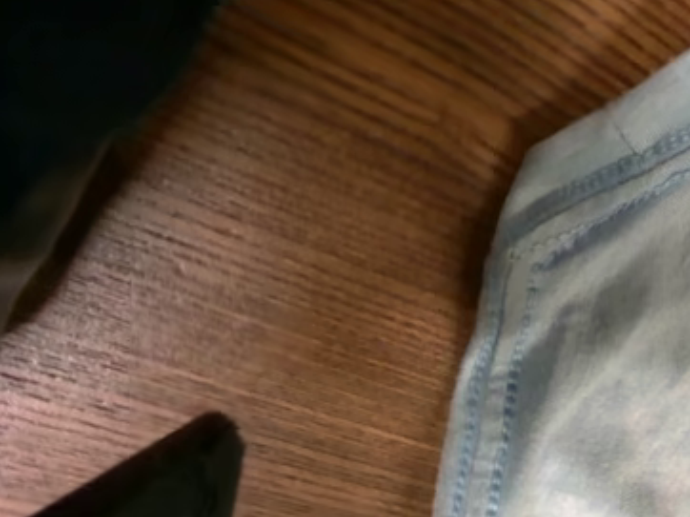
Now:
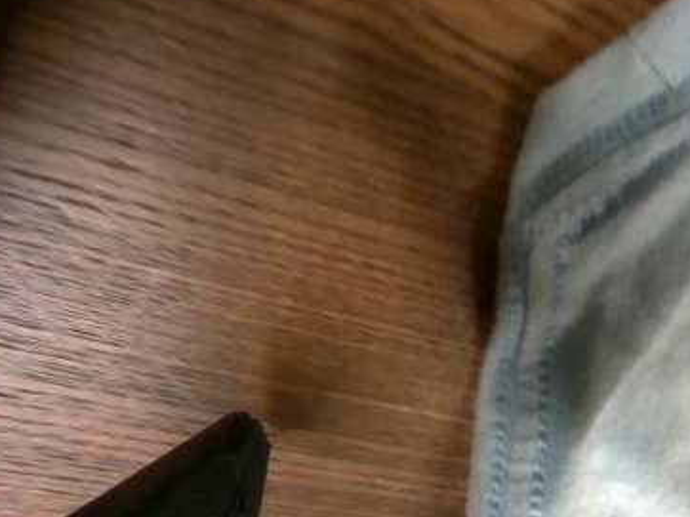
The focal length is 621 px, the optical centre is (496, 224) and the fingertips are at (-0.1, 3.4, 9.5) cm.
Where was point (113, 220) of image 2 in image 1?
[214, 274]
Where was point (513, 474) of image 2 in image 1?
[477, 469]
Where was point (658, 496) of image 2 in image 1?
[605, 512]
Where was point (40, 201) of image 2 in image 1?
[162, 255]
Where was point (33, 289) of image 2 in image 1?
[143, 324]
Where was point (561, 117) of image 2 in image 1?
[546, 166]
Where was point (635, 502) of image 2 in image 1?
[584, 516]
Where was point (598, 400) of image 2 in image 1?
[556, 411]
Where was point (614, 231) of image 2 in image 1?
[580, 265]
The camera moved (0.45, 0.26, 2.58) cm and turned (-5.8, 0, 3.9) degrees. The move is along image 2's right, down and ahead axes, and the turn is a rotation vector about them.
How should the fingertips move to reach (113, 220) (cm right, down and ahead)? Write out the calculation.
Same point in image 1: (214, 274)
Lens distortion: small
Corrected for the turn = (214, 274) rotated by (5.8, 0, -3.9) degrees = (217, 230)
Parallax in x = 217 − 113 = 104 px
Pixels from centre = 217 − 496 = -279 px
Depth = (focal length × move right − pixels from centre × move ahead) / parallax = (621 × 0.45 − (-279) × 2.58) / 104 = (279.45 − (-719.82)) / 104 = 999.27 / 104 = 9.6 cm
Right of the camera = (x − centre x) × depth / focal length = (113 − 496) × 9.6 / 621 = -5.9 cm
Down from the camera = (y − centre y) × depth / focal length = (220 − 224) × 9.6 / 621 = -0.1 cm
From the fingertips = (right, down, depth) − fingertips = (-5.9, -0.1, 9.6) − (-0.1, 3.4, 9.5) = (-5.8, -3.5, 0.1) cm
Would closing now pinch that exact spot? no
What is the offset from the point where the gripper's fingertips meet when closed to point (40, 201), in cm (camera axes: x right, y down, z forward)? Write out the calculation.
Same point in image 1: (162, 255)
Lens distortion: small
Corrected for the turn = (162, 255) rotated by (5.8, 0, -3.9) degrees = (163, 215)
Parallax in x = 163 − 40 = 123 px
Pixels from centre = 163 − 496 = -333 px
Depth = (focal length × move right − pixels from centre × move ahead) / parallax = (621 × 0.45 − (-333) × 2.58) / 123 = (279.45 − (-859.14)) / 123 = 1138.59 / 123 = 9.3 cm
Right of the camera = (x − centre x) × depth / focal length = (40 − 496) × 9.3 / 621 = -6.8 cm
Down from the camera = (y − centre y) × depth / focal length = (201 − 224) × 9.3 / 621 = -0.3 cm
From the fingertips = (right, down, depth) − fingertips = (-6.8, -0.3, 9.3) − (-0.1, 3.4, 9.5) = (-6.7, -3.7, -0.2) cm
Would closing now pinch that exact spot? no
